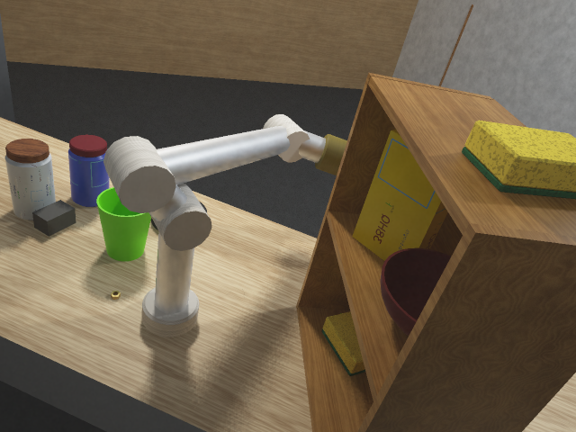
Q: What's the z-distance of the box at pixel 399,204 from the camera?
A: 55.2 cm
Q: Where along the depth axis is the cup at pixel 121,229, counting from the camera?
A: 74.3 cm
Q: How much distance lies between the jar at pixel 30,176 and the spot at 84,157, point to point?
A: 9.4 cm
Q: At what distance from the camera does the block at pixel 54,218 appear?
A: 80.0 cm
